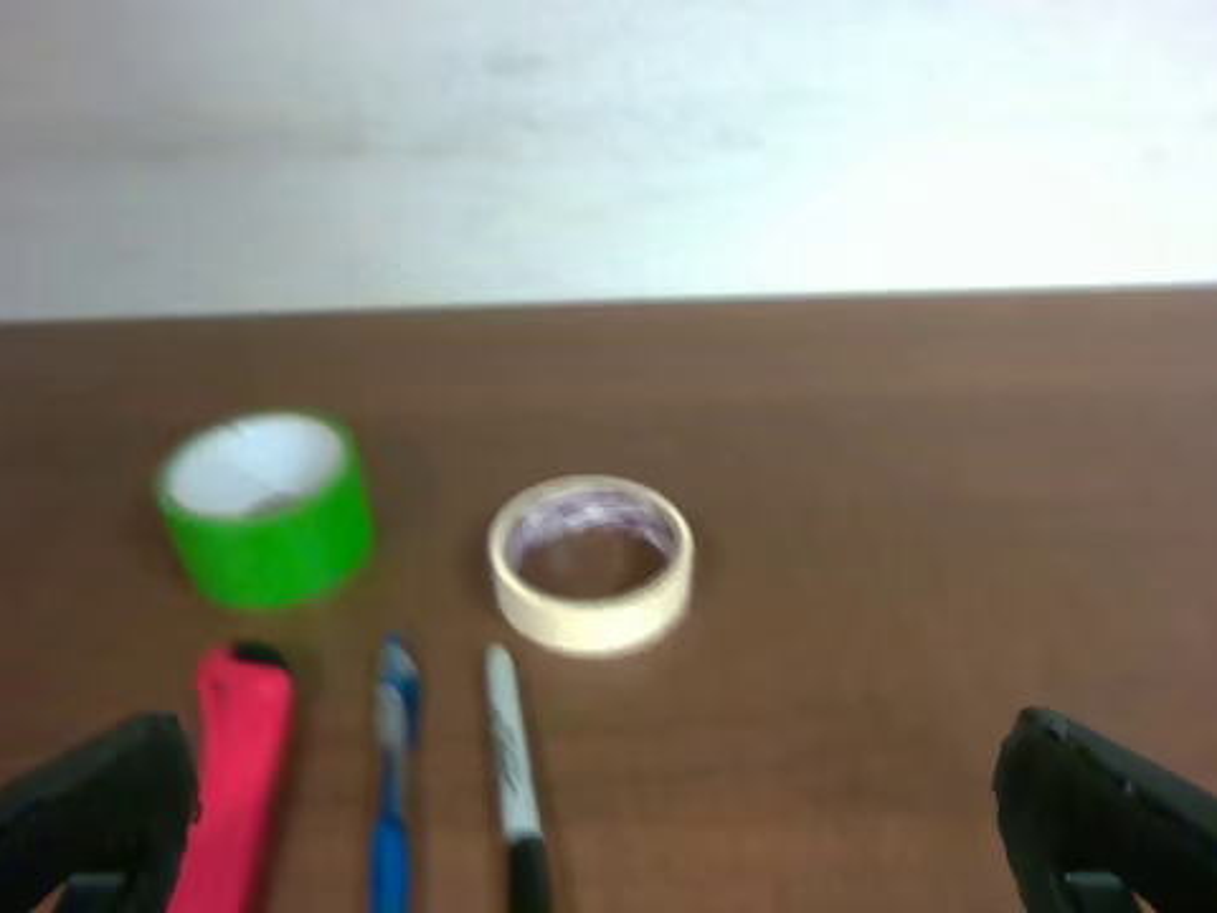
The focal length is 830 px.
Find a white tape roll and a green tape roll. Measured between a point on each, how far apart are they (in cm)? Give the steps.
White tape roll: pixel (571, 505), depth ≈ 40.2 cm
Green tape roll: pixel (262, 490), depth ≈ 40.4 cm
Gap across the image ≈ 15.2 cm
Depth gap = 40.4 − 40.2 = 0.2 cm
Distance = √(gap across the image² + depth gap²) = √(15.2² + 0.2²) = 15.2 cm
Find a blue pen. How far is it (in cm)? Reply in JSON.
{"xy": [396, 670], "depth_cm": 33.3}
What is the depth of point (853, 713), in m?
0.322
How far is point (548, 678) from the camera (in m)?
0.338
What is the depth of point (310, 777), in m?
0.303
